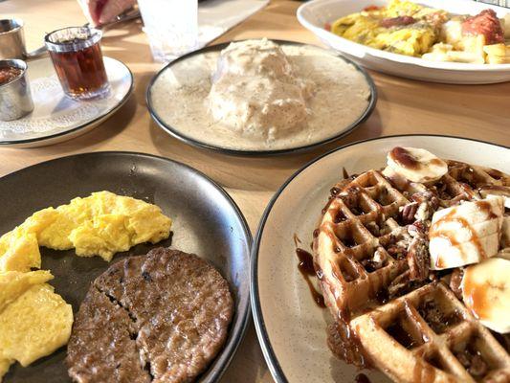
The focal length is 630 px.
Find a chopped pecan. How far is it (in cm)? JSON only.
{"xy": [418, 259], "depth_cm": 33.3}
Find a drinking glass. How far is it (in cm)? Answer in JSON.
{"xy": [78, 61], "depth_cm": 50.7}
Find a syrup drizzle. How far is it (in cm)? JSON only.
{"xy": [308, 271], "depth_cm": 36.5}
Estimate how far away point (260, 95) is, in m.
0.463
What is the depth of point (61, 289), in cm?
37.5
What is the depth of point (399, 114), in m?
0.508
